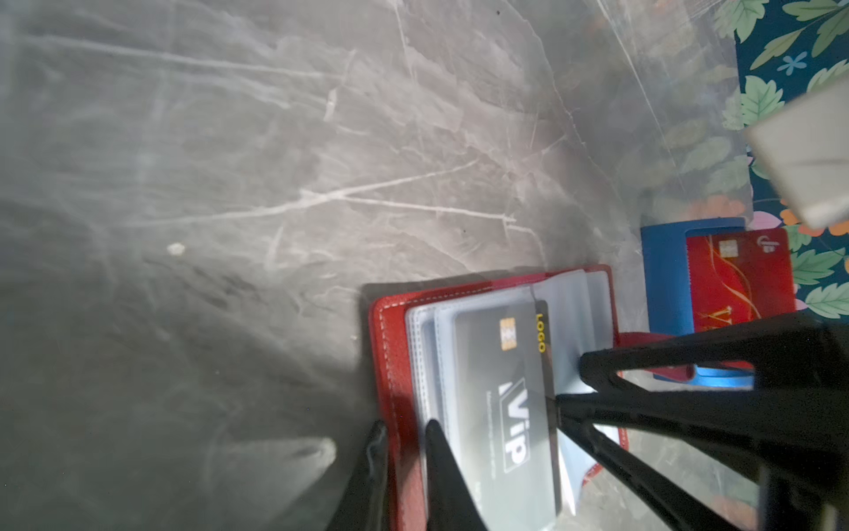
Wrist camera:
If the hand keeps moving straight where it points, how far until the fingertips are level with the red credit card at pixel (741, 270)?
Roughly 4.4 in
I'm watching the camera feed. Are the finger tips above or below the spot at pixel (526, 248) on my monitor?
Below
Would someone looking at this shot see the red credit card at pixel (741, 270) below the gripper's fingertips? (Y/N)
N
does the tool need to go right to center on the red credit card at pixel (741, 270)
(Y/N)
Y
